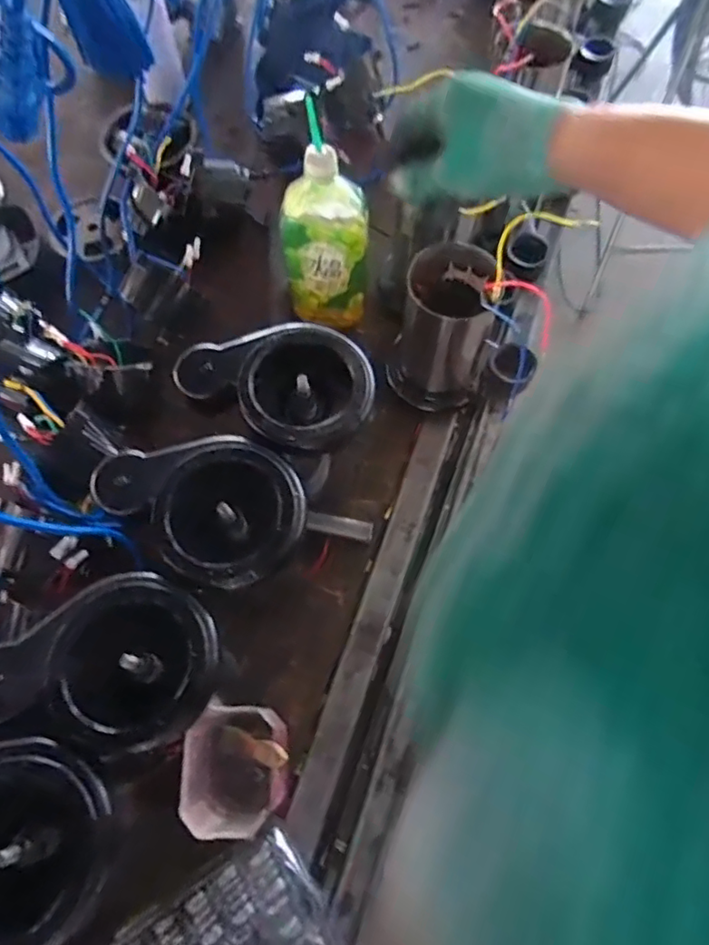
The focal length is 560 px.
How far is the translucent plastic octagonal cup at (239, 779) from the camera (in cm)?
48.1
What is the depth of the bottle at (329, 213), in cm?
63.2
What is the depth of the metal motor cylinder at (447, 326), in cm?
61.3
